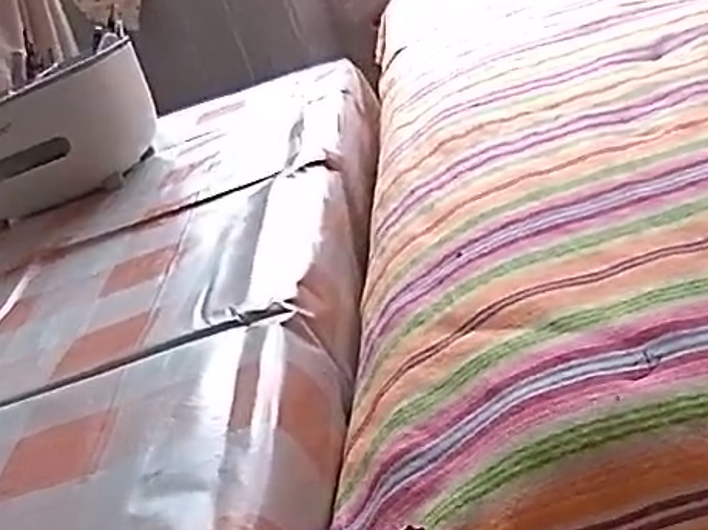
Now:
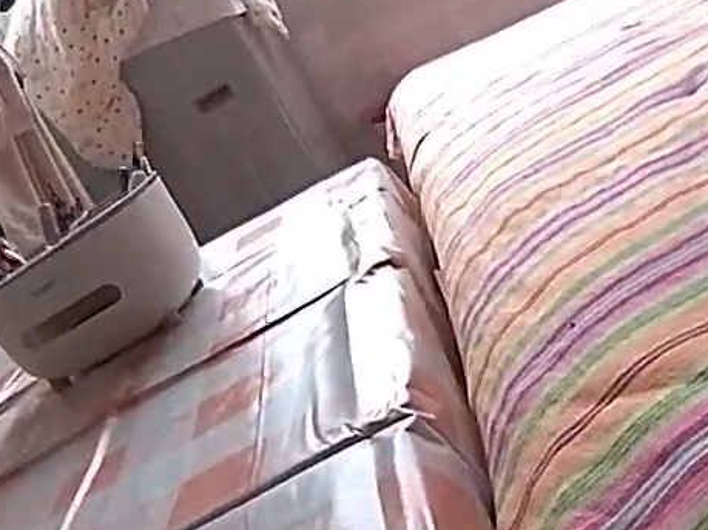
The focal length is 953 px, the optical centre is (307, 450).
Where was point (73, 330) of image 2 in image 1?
[18, 176]
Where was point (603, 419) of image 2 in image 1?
[455, 348]
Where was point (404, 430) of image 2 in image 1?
[280, 324]
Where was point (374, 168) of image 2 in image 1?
[345, 70]
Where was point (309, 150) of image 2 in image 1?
[304, 38]
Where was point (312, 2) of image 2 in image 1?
out of view
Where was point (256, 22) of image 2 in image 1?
out of view
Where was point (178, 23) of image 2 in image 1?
out of view
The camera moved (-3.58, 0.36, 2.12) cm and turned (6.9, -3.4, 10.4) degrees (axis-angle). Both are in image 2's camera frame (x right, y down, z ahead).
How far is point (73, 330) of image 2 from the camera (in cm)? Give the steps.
Same point in image 1: (18, 176)
Lens distortion: too large to triangulate
Estimated depth: about 83.5 cm
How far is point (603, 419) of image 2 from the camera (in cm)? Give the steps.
Same point in image 1: (455, 348)
Lens distortion: too large to triangulate
Estimated depth: about 34.6 cm
